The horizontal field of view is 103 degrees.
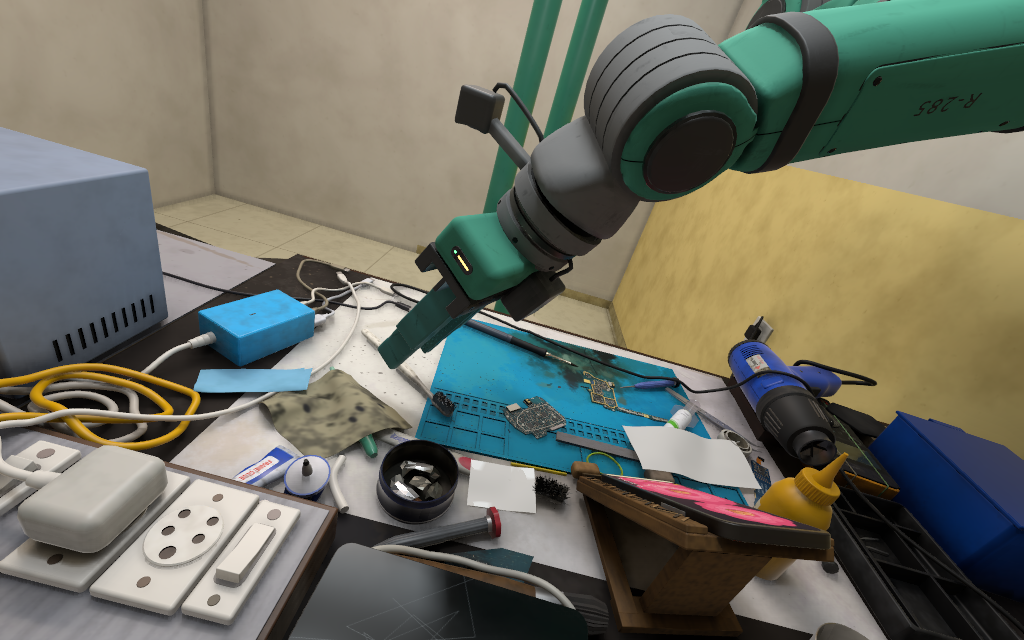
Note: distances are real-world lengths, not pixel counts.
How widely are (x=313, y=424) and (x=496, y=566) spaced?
0.194 meters

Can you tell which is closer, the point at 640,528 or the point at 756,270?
the point at 640,528

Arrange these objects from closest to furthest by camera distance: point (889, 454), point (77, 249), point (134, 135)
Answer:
1. point (77, 249)
2. point (889, 454)
3. point (134, 135)

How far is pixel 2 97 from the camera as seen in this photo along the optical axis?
152.0cm

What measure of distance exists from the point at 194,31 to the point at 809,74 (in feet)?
10.169

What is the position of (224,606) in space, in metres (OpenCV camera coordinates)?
(-0.140, 0.139, 0.199)

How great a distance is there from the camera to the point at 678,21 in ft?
0.673

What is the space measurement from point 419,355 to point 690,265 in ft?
5.124

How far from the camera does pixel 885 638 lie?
32.9 centimetres

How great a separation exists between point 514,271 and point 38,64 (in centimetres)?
248.2

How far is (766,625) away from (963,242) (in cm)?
80.4

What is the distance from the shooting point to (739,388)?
1.964ft

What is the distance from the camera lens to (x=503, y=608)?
0.215 metres

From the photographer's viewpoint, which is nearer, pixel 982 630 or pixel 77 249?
pixel 77 249

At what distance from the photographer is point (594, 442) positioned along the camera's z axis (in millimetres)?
428

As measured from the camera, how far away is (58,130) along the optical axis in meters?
1.724

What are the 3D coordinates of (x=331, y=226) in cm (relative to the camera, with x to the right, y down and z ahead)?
(-119.8, -62.1, 271.7)

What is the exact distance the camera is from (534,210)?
243mm

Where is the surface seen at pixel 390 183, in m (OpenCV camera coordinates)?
(-0.759, -0.852, 2.556)

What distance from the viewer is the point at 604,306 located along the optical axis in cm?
279.8

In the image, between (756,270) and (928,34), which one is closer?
(928,34)

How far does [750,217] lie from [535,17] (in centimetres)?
97.2

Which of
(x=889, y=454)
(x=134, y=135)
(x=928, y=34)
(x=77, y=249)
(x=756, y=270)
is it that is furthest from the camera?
(x=134, y=135)
